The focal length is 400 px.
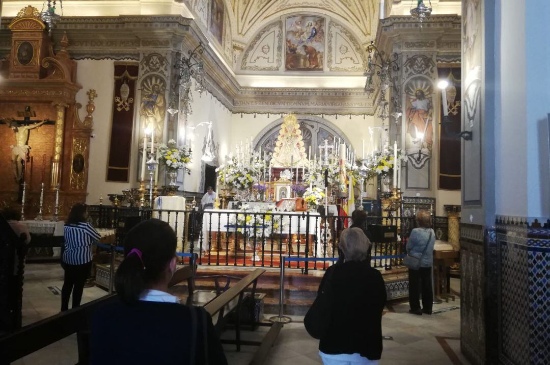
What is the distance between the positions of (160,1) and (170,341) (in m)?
12.1

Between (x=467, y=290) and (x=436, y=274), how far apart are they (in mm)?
2900

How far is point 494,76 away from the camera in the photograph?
3895 millimetres

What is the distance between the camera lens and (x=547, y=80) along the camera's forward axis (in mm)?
3354

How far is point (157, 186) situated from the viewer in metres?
10.7

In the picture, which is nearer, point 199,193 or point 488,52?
point 488,52

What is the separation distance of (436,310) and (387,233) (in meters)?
1.39

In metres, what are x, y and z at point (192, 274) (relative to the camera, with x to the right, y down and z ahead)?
(-0.89, 0.99, 4.28)

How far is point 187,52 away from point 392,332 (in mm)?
9875

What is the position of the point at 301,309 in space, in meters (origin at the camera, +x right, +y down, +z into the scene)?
(0.39, 1.86, 5.79)

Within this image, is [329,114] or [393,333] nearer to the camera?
[393,333]

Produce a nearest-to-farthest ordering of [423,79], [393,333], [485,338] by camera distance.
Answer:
[485,338] → [393,333] → [423,79]

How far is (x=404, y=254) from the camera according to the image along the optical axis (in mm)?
6855

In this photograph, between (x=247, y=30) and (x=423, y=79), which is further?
(x=247, y=30)

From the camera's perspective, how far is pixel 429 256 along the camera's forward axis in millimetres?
5918

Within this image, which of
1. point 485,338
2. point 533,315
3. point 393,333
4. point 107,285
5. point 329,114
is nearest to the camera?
point 533,315

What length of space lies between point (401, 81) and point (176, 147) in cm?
640

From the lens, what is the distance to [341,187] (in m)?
9.08

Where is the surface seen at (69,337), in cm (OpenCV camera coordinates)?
(-238, 179, 458)

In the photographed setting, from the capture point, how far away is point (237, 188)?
10.8 m

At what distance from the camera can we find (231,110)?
60.0 feet

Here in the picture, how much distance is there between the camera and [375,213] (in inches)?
488

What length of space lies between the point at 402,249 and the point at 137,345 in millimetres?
7963
